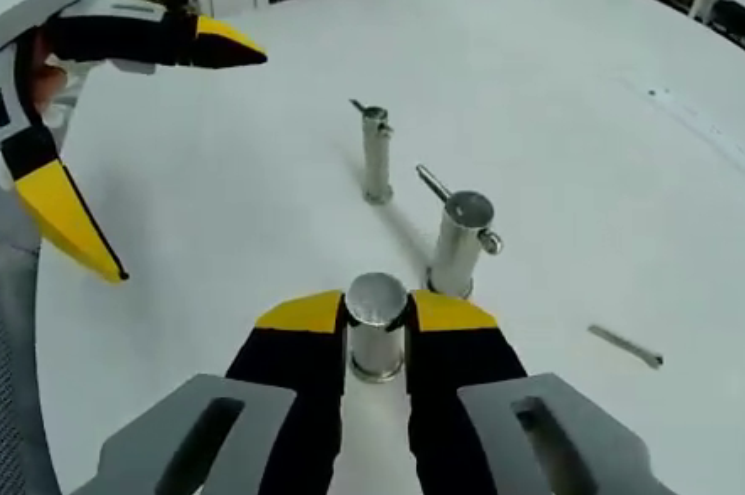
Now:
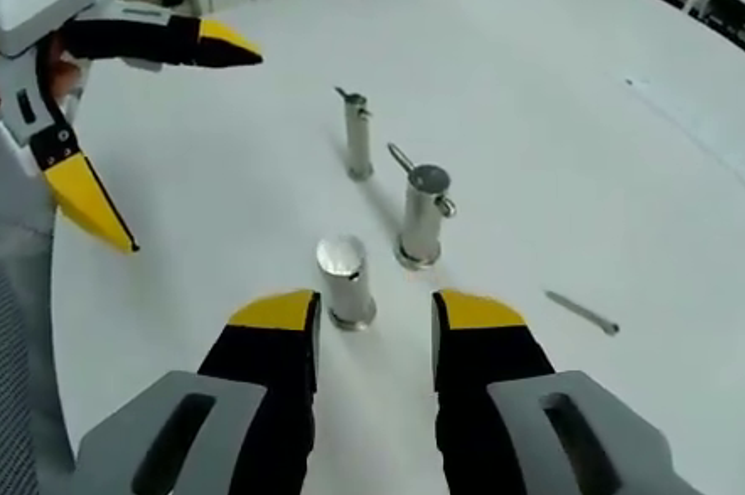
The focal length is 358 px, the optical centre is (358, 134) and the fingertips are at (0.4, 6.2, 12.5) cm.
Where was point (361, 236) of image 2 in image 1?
[393, 275]
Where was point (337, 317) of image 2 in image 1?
[362, 369]
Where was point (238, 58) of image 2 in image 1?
[240, 58]
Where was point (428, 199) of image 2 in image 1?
[469, 232]
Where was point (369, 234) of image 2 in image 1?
[396, 269]
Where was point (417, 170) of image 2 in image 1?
[454, 199]
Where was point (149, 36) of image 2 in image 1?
[141, 34]
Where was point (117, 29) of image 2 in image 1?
[106, 26]
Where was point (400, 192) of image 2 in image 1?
[431, 222]
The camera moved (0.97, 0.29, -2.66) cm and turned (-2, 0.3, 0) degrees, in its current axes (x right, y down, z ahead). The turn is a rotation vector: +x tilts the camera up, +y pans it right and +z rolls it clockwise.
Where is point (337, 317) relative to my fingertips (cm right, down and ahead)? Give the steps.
Match in image 1: (362, 369)
Lens distortion: too large to triangulate
Depth ≈ 16.1 cm
Right of the camera ≈ -1.0 cm
Down from the camera ≈ 9.1 cm
Offset = (right, down, depth) − fingertips = (-1.0, 9.1, 16.1) − (0.4, 6.2, 12.5) = (-1.4, 2.9, 3.6) cm
Would the fingertips close on that exact spot? no
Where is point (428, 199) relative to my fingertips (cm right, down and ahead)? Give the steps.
Match in image 1: (469, 232)
Lens distortion: too large to triangulate
Depth ≈ 15.1 cm
Right of the camera ≈ 3.1 cm
Down from the camera ≈ 2.8 cm
Offset = (right, down, depth) − fingertips = (3.1, 2.8, 15.1) − (0.4, 6.2, 12.5) = (2.7, -3.4, 2.6) cm
Would the fingertips close on that exact spot? no
